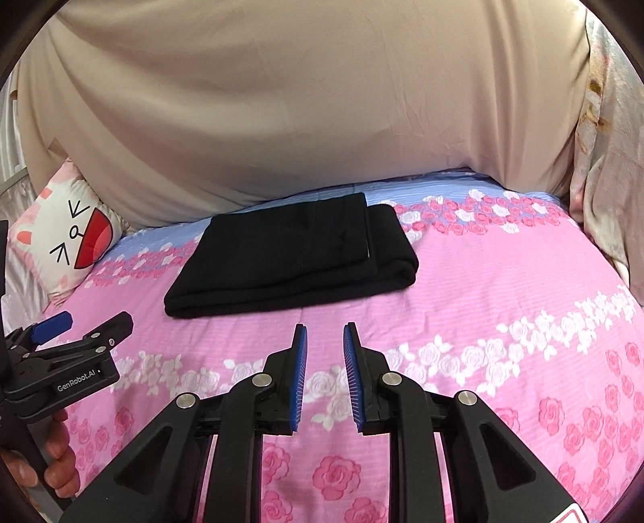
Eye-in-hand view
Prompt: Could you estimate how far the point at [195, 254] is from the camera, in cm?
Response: 36.1 centimetres.

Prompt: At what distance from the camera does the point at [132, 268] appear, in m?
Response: 0.458 metres.

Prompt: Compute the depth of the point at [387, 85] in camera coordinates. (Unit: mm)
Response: 296 millimetres.

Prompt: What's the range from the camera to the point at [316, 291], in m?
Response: 0.280 metres.

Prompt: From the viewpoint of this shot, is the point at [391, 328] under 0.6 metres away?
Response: Yes.

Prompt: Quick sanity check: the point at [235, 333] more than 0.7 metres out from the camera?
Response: No.

